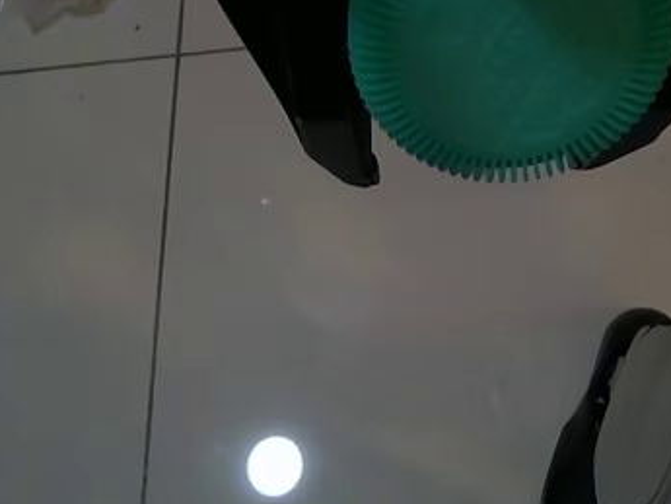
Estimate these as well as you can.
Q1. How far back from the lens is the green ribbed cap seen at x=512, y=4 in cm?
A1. around 6.4 cm

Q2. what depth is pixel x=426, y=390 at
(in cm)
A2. around 55.0 cm

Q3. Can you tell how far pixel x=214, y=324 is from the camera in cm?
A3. around 58.8 cm

